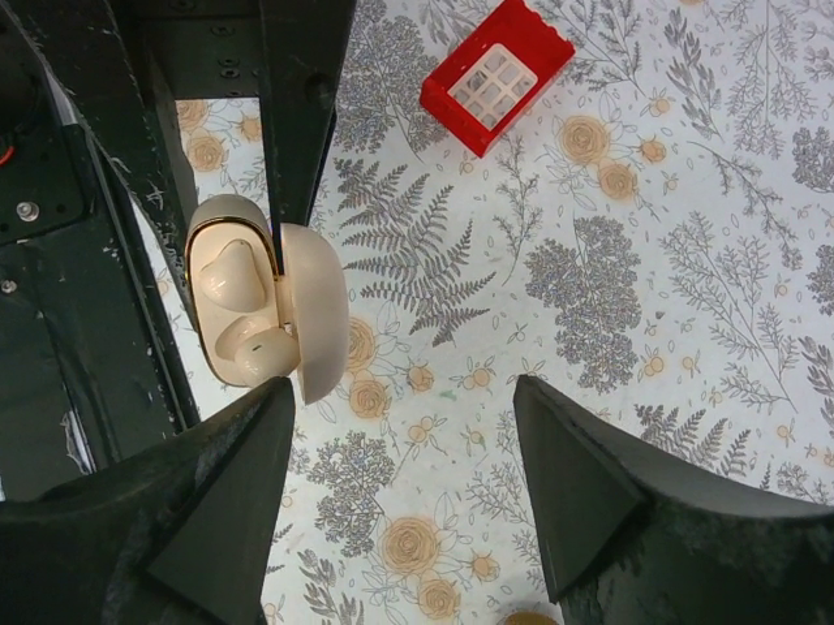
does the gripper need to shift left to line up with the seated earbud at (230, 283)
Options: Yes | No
Yes
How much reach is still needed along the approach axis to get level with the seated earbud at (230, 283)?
15 millimetres
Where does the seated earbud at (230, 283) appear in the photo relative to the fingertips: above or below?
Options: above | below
above
